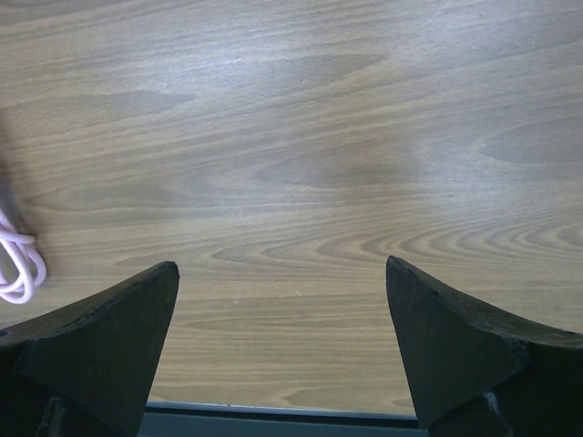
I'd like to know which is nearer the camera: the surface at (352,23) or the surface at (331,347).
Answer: surface at (352,23)
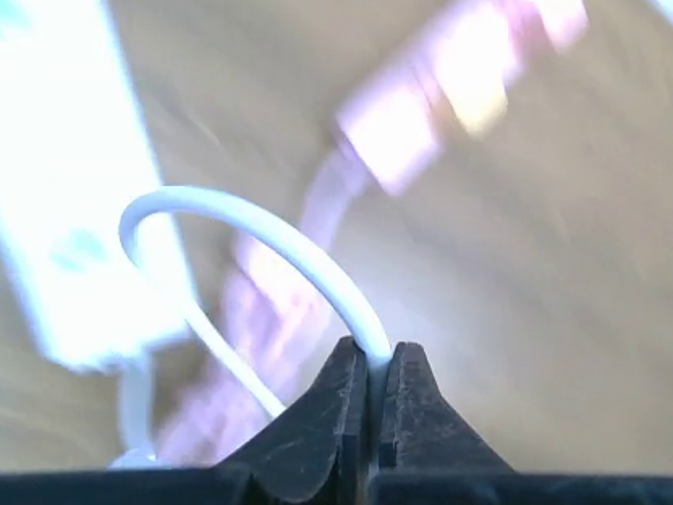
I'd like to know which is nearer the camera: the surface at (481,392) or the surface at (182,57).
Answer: surface at (182,57)
